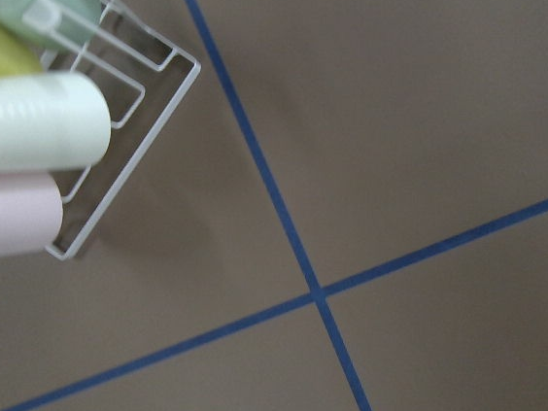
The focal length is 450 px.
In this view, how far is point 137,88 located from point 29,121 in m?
0.148

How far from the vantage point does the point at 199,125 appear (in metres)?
0.414

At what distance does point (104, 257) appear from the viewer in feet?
1.389

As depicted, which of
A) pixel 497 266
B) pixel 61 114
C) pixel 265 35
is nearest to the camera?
pixel 61 114

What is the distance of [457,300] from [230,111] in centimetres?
25.9

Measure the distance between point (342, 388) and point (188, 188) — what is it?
0.737 feet

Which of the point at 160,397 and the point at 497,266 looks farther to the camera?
the point at 160,397

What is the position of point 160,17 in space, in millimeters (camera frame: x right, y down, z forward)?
(-104, -173, 422)

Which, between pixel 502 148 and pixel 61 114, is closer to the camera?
pixel 61 114

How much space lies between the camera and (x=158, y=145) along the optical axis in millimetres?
419

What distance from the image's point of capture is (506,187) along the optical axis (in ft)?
1.240

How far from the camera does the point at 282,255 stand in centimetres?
40.2

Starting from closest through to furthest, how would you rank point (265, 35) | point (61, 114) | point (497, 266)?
point (61, 114) < point (497, 266) < point (265, 35)

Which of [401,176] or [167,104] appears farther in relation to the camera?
[167,104]

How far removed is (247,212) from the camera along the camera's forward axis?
0.407 meters

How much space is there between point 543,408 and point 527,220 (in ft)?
0.526

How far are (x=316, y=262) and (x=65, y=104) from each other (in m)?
0.231

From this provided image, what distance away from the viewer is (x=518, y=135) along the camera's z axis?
37.8cm

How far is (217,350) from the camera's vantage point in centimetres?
40.8

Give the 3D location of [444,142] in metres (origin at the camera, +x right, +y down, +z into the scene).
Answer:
(0.147, -0.054, 0.386)

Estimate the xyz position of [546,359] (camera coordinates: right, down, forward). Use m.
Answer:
(0.230, 0.130, 0.371)

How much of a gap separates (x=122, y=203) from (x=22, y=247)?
11.1 cm

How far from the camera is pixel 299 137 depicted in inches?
15.84
